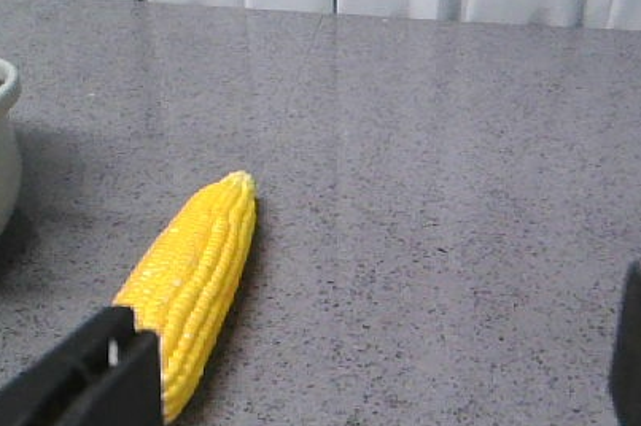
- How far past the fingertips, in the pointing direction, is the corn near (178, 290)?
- 217 mm
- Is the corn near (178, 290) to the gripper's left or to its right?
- left
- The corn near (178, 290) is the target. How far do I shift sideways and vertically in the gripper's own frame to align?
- left by 92 mm, down by 121 mm
